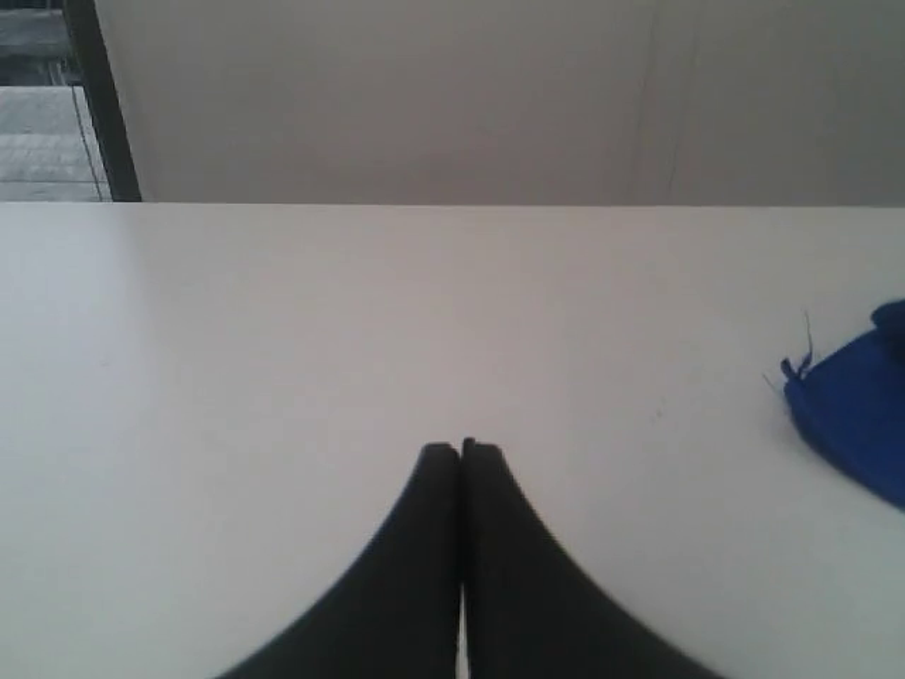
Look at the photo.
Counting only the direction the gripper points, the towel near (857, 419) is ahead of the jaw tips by 11 in.
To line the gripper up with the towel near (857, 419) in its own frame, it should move 9 in right and 5 in down.
